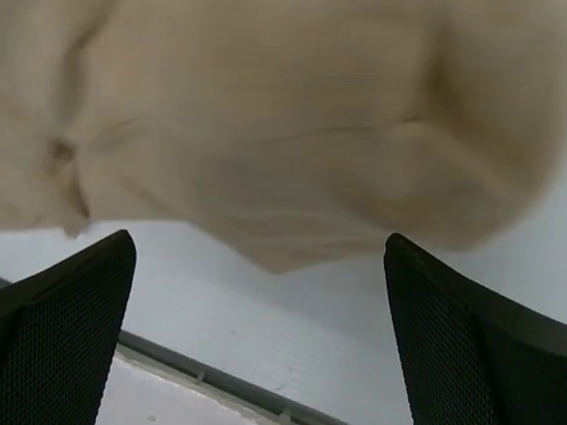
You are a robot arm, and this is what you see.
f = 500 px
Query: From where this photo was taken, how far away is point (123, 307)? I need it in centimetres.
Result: 14.1 centimeters.
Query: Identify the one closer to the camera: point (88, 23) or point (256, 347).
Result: Point (88, 23).
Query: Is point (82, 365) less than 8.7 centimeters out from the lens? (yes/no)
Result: No.
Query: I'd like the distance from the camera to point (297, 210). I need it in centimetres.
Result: 18.8 centimeters.
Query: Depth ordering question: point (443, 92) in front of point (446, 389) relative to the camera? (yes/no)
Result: No.
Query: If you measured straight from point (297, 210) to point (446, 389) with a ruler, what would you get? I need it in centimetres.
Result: 10.1 centimeters.
